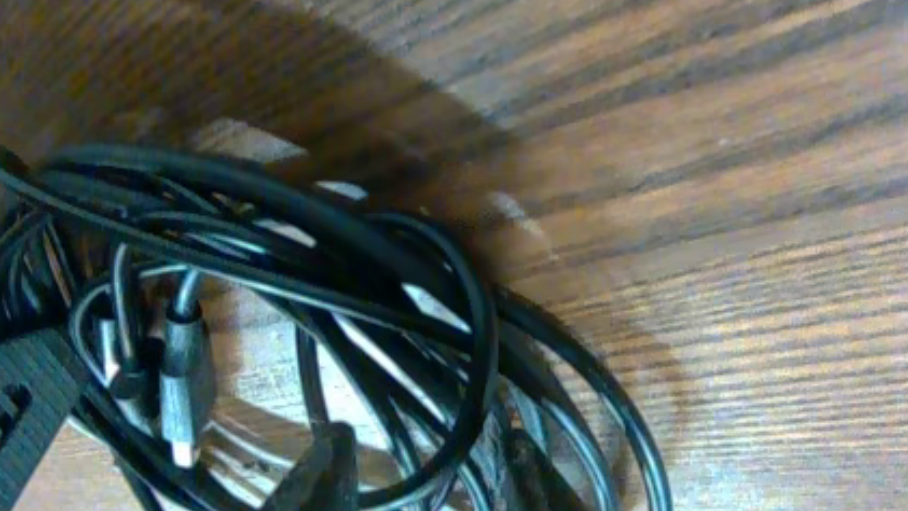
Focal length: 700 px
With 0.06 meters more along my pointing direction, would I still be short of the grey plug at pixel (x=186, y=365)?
No.

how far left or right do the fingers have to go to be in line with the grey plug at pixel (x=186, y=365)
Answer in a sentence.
Measured sideways from the fingers, the position of the grey plug at pixel (x=186, y=365) is 5.0 centimeters to the left.

